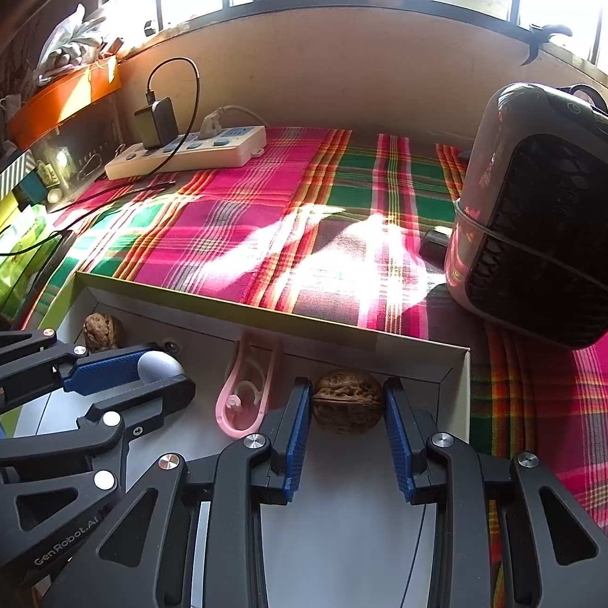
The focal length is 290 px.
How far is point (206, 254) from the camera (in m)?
0.19
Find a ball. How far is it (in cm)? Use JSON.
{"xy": [159, 365], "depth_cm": 11.2}
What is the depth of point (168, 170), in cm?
27.3
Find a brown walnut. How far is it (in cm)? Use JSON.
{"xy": [347, 407], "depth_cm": 10.6}
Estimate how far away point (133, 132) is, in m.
0.36
